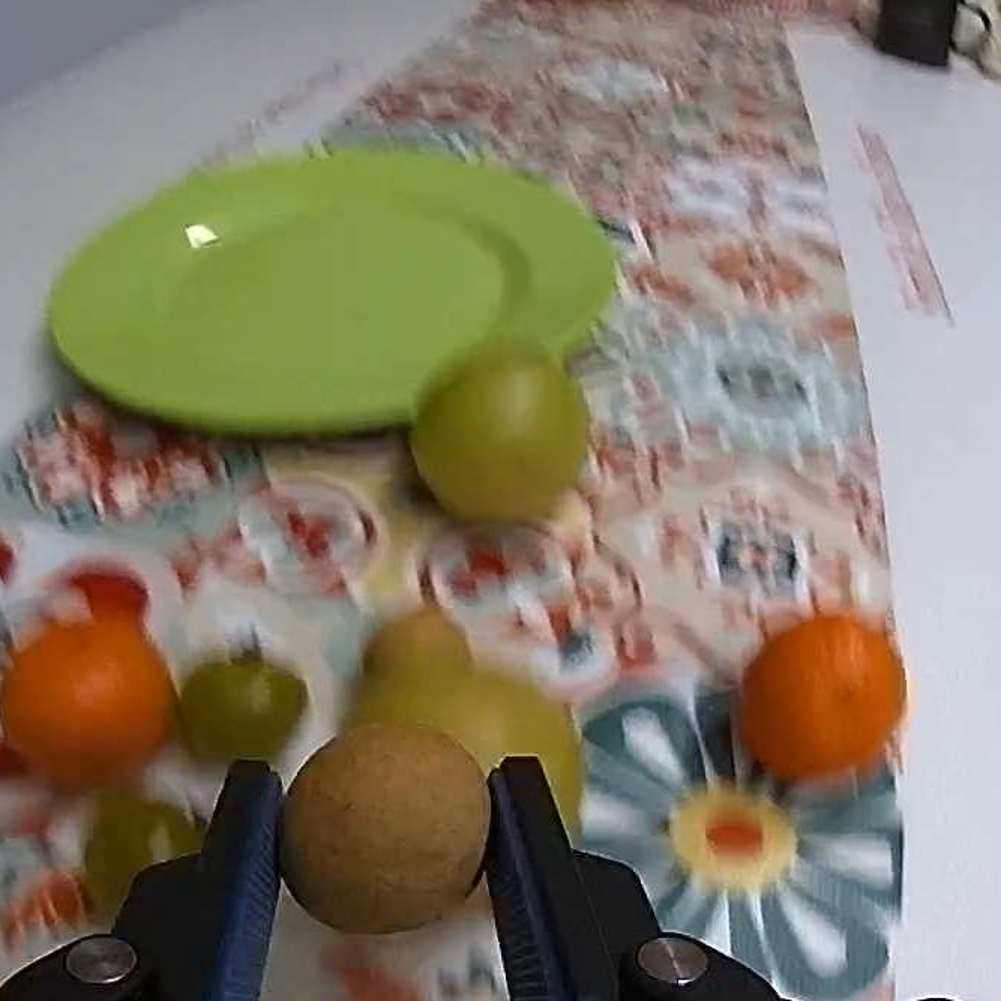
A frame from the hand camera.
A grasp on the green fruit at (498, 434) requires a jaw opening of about 4.8 cm.
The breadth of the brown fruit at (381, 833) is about 2.4 cm.
